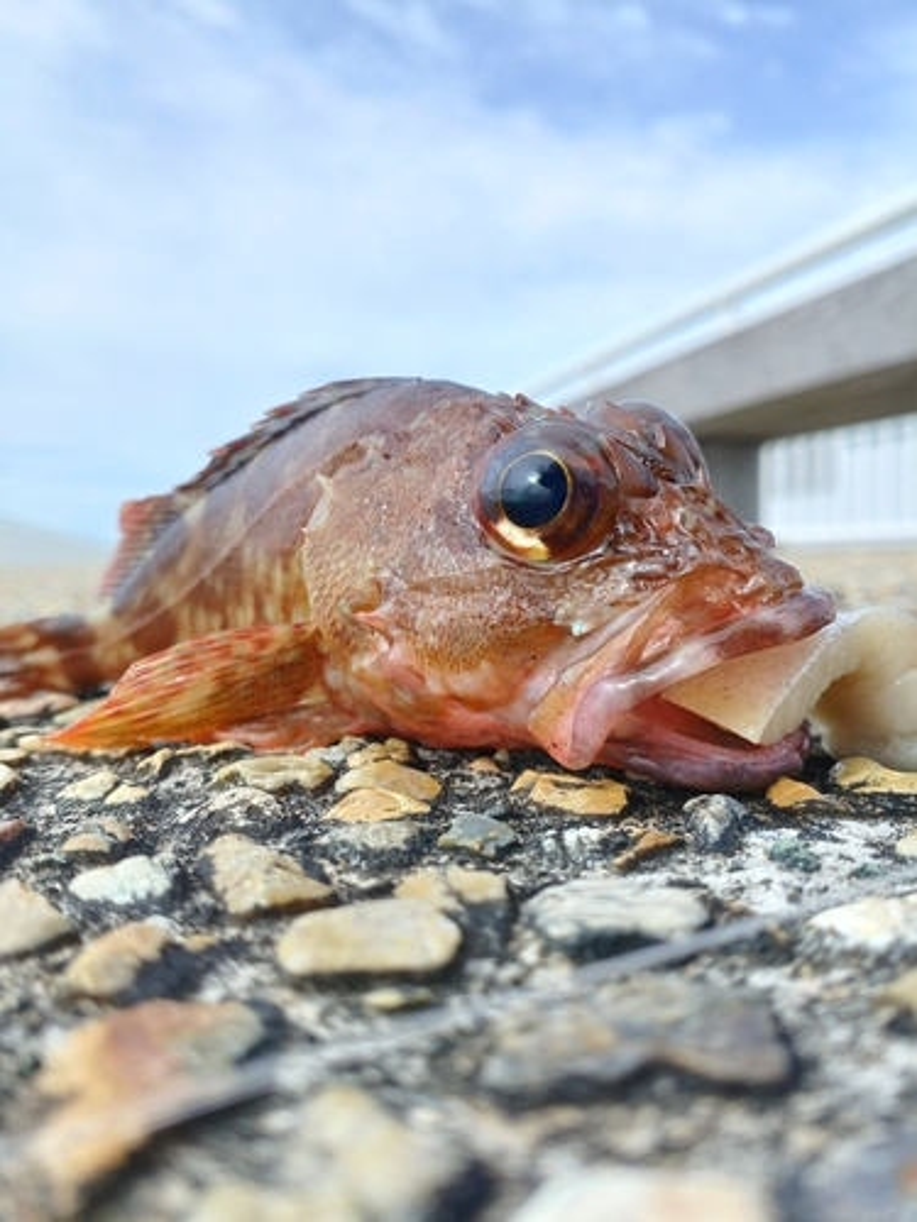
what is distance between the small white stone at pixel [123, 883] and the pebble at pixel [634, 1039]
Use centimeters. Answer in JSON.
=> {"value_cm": 6.2}
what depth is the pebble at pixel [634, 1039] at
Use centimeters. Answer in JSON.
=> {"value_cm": 11.6}
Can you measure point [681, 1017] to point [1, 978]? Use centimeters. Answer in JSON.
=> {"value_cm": 6.4}
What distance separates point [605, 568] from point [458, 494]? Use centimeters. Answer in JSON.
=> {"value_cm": 2.5}
